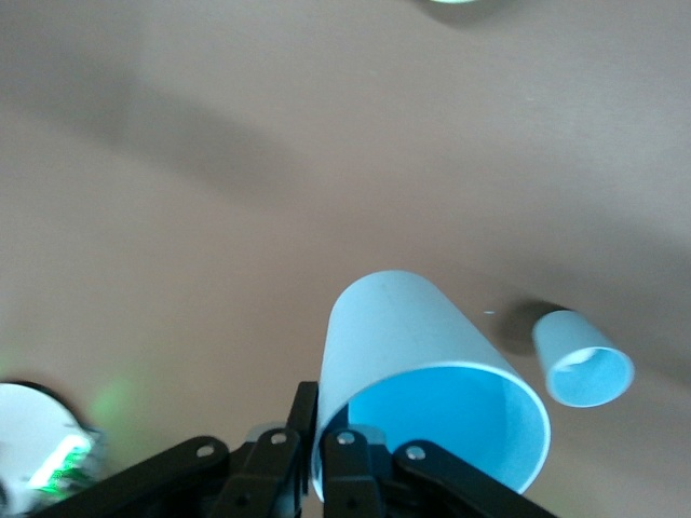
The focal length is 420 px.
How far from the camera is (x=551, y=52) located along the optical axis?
35.8 cm

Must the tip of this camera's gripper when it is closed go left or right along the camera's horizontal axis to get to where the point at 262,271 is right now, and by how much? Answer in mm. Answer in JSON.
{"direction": "left", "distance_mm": 88}

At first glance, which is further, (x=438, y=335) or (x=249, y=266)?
(x=249, y=266)

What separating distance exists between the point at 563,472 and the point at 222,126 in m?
0.626

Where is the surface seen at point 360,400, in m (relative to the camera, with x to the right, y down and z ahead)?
(0.005, 0.060, 0.181)

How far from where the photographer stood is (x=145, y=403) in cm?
59.1

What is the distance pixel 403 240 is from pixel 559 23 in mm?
235

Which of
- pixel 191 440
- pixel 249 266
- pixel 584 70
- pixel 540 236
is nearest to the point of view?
pixel 191 440

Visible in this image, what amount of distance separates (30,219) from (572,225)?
0.593 m

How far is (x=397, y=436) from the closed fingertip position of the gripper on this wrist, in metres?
0.033

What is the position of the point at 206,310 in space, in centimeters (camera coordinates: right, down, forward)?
(-17.4, 5.7, 51.0)

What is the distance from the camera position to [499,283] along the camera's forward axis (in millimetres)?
460

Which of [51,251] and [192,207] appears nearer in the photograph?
[192,207]

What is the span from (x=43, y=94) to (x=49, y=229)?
0.151 m

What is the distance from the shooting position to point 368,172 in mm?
418

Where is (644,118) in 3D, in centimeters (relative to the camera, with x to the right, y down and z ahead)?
(26.7, -13.2, 37.5)

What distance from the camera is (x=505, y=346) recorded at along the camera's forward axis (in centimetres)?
49.7

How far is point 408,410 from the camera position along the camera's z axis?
0.182 metres

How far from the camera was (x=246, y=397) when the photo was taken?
0.570 meters

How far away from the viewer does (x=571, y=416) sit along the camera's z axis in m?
0.535

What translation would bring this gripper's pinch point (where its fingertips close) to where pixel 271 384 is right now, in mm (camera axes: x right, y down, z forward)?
(-93, 99, 391)

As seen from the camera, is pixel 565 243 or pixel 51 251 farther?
pixel 51 251

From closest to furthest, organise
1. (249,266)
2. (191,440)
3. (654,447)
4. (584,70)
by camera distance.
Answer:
(191,440), (584,70), (249,266), (654,447)

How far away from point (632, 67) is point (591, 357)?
0.281 metres

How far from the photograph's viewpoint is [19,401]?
0.572 meters

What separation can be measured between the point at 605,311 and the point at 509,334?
0.348 ft

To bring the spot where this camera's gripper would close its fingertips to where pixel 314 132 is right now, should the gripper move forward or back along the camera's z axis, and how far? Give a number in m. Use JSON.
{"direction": "forward", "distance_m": 0.240}
